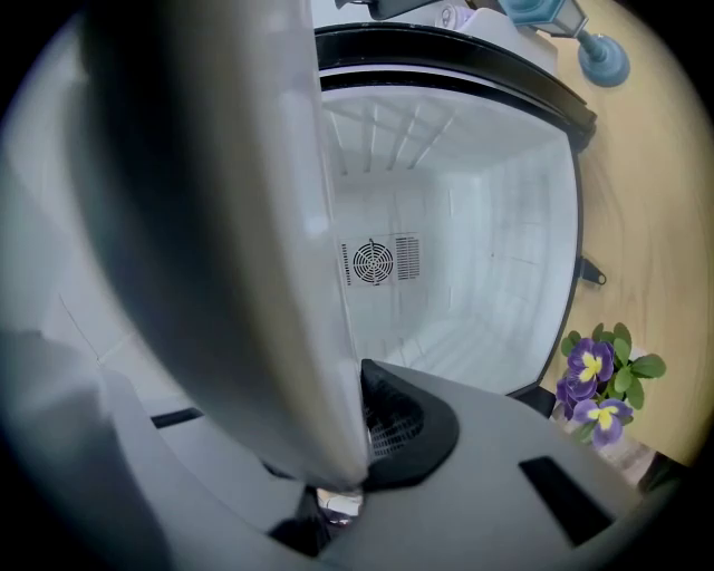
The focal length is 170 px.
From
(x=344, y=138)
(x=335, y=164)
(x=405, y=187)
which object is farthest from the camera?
(x=405, y=187)

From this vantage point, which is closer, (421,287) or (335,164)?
(335,164)

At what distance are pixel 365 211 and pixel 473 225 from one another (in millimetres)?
237

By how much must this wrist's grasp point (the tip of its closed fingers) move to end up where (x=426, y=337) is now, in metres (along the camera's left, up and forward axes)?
(-0.176, -0.082, 0.280)

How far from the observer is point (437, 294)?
363 mm

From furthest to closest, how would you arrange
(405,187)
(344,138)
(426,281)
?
1. (426,281)
2. (405,187)
3. (344,138)

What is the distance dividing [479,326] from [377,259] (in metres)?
0.307

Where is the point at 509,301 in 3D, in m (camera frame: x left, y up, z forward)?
(-0.310, -0.039, 0.276)

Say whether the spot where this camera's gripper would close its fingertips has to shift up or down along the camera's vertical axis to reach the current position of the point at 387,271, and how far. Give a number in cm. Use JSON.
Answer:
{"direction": "up", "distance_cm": 7.6}

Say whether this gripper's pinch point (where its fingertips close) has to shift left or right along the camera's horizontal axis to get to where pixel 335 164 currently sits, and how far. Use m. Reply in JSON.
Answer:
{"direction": "left", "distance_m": 0.028}

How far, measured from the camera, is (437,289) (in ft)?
1.180

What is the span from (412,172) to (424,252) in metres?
0.163

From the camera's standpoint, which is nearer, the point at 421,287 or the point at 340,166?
the point at 340,166

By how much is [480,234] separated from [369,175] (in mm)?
263

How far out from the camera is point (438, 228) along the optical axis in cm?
32.1

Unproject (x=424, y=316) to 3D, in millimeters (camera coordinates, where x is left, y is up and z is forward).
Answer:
(-158, -80, 379)

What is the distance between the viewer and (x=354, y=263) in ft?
1.128

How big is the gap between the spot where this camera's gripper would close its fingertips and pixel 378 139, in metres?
0.243

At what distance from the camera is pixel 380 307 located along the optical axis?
1.224 ft

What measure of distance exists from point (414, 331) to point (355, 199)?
0.328 meters

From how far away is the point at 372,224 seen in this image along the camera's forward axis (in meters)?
0.320

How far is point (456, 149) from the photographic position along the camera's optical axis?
0.191 meters

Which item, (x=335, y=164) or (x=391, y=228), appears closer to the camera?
(x=335, y=164)

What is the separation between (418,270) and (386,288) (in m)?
0.080

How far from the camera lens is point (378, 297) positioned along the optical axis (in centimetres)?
36.6

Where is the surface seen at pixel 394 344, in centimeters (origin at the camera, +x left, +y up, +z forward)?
(-9.0, -15.1, 39.6)

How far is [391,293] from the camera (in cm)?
36.3
